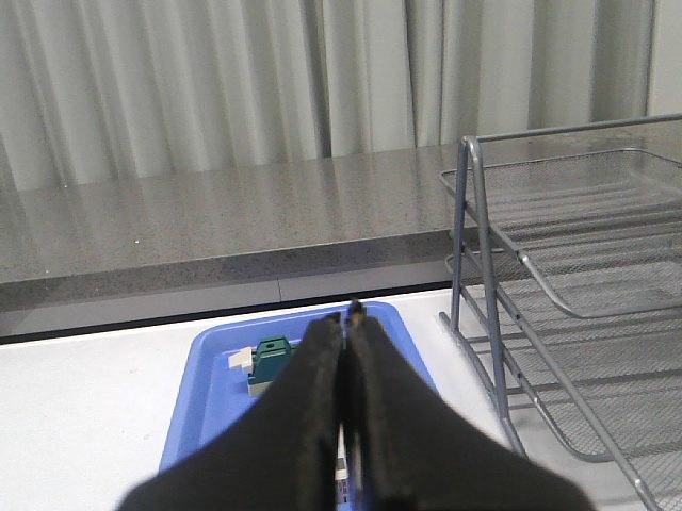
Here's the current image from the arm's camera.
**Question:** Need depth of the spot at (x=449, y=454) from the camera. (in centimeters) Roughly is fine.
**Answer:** 7 cm

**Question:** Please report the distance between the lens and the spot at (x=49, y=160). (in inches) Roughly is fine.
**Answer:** 51 in

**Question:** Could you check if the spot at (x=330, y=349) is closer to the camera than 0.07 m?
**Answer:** no

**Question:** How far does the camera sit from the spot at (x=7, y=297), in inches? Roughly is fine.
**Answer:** 29 in

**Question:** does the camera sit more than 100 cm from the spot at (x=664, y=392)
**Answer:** no

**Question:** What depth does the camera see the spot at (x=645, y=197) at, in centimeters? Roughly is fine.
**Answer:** 61 cm

